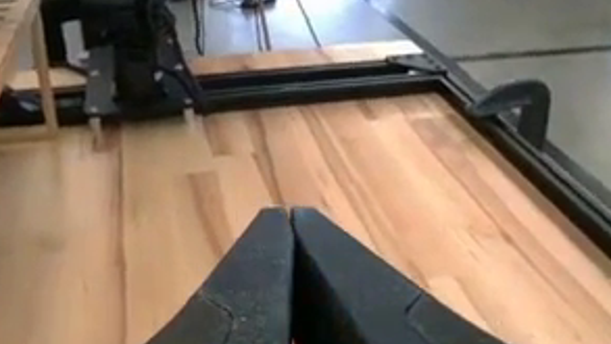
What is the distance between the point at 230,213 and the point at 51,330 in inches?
7.53

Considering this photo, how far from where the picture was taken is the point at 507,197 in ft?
2.145

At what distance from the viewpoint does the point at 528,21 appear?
11.965 ft

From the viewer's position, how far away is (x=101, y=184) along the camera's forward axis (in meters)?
0.648

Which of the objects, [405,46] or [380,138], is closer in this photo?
[380,138]

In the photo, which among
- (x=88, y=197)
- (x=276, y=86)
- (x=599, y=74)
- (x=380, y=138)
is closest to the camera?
(x=88, y=197)

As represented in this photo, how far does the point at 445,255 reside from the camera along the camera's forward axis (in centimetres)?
57.5

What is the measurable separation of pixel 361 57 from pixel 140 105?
1.026ft

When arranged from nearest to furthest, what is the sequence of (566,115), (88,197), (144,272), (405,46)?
(144,272)
(88,197)
(405,46)
(566,115)

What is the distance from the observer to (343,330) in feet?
0.250

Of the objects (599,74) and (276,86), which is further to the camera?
(599,74)

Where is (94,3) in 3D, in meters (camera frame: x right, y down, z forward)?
(-0.231, -0.185, 0.709)

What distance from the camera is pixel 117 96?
76.1cm

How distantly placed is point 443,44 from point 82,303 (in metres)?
3.039

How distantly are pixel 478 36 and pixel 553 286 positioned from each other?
306.5cm

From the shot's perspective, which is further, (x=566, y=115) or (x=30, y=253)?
(x=566, y=115)

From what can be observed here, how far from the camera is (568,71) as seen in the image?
307.3cm

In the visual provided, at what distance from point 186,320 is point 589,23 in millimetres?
3963

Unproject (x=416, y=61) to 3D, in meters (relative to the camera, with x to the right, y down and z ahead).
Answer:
(0.140, -0.145, 0.889)

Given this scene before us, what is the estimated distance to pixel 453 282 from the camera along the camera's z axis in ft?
1.796

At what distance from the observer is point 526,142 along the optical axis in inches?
28.14

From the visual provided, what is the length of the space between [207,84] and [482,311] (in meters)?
0.440

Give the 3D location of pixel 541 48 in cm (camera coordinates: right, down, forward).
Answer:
(110.9, -59.3, 331.4)
